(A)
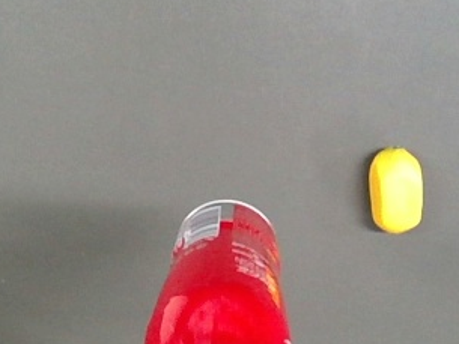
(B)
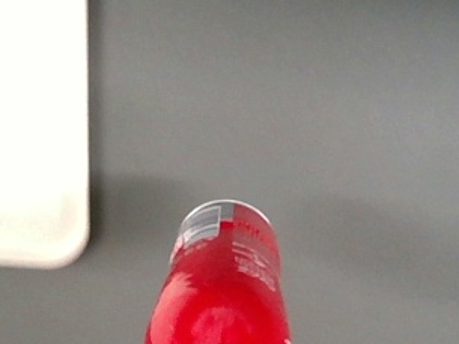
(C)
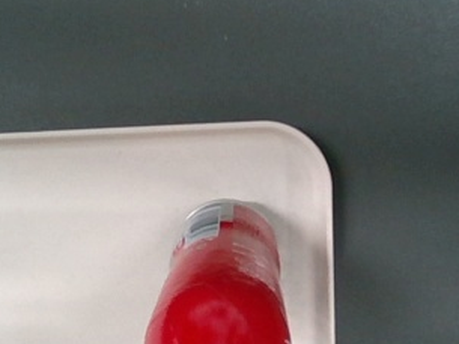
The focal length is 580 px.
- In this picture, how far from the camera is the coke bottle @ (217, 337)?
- 167 millimetres
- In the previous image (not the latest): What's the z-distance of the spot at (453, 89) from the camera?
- 416 millimetres
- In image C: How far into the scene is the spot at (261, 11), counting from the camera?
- 306 millimetres
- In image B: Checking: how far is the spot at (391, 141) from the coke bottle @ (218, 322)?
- 286 millimetres
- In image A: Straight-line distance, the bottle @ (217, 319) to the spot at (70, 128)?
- 410 millimetres
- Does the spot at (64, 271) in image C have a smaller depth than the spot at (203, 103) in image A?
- Yes
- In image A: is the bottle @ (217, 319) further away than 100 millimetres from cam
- Yes
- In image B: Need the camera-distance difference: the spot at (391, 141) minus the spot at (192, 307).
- 244 millimetres
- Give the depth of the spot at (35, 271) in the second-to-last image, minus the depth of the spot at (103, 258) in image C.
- 131 millimetres
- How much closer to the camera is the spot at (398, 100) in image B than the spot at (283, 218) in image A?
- 158 millimetres
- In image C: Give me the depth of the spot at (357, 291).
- 304 millimetres
